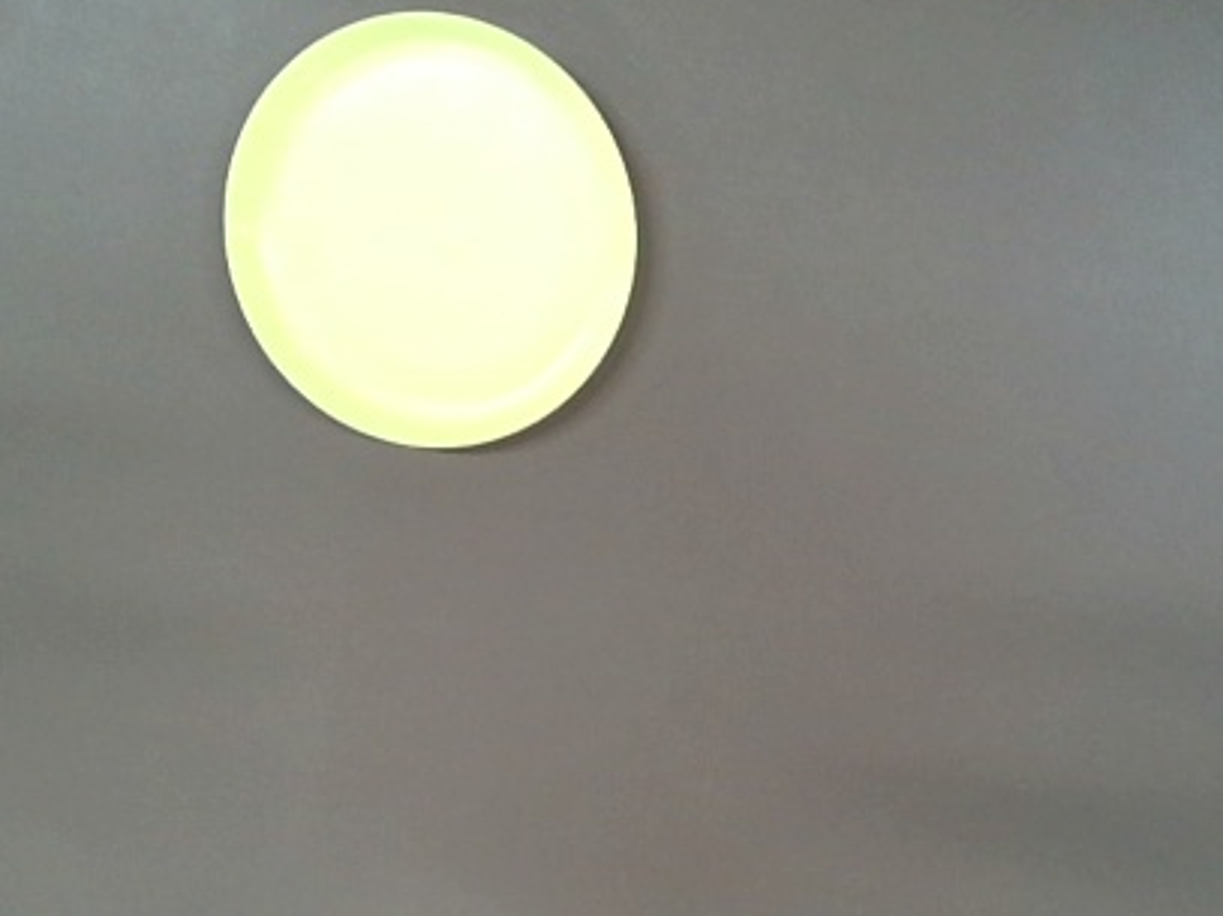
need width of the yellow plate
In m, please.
0.184 m
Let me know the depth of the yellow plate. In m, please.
0.522 m
